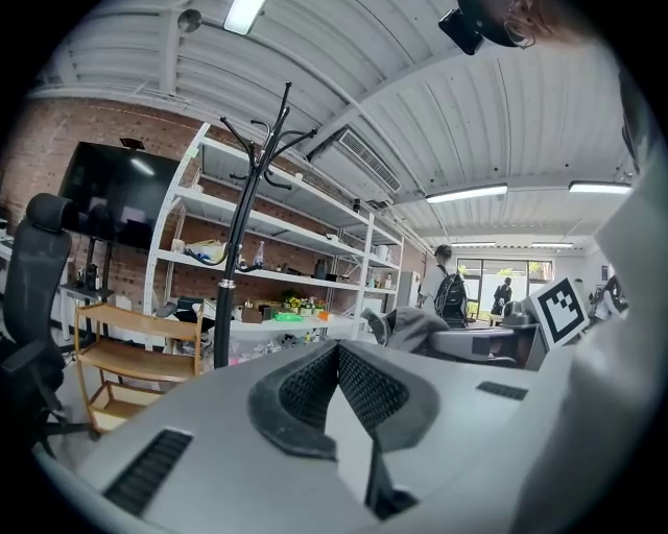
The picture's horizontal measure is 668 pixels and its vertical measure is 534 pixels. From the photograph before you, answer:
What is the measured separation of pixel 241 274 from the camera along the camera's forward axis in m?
1.551

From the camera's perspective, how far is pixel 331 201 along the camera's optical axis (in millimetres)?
1534

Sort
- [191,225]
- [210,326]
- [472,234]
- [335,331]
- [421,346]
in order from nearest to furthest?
[421,346] → [210,326] → [191,225] → [335,331] → [472,234]

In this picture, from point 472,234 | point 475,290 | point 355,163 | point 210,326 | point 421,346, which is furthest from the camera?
point 475,290

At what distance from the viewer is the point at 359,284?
73.80 inches

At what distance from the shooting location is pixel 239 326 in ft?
3.262

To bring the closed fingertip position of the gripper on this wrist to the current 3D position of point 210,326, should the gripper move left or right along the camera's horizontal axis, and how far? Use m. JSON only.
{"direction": "left", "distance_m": 0.844}

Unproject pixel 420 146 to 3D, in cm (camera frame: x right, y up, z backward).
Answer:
(110.4, 153.0, -159.9)

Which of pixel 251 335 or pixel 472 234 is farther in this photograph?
pixel 472 234

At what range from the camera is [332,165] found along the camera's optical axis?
6.286ft

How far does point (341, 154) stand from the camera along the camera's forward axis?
5.564 ft

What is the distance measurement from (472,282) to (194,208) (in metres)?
6.769

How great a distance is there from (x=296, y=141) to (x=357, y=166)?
5.751 ft

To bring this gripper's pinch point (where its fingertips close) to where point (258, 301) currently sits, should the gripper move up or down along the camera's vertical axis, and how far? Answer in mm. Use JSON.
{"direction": "down", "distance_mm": 314}

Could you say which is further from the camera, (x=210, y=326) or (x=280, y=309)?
(x=280, y=309)

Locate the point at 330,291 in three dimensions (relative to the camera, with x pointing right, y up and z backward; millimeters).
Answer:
(-60, -393, -2284)

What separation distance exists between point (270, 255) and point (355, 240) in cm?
148.2

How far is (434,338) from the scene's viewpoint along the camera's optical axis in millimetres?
165

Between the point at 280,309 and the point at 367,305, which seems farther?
the point at 367,305

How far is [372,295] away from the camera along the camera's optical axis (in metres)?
2.996

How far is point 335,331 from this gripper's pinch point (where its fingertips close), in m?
2.470

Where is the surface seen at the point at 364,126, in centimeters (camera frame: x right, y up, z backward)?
(36.2, 165.4, -150.6)

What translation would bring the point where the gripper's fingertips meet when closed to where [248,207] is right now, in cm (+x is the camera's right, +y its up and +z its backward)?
(-27.8, 23.6, -33.6)

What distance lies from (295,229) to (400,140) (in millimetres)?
1748

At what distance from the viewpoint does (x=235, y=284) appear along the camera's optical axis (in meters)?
1.515

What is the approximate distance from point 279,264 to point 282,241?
0.923ft

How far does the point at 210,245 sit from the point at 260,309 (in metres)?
0.654
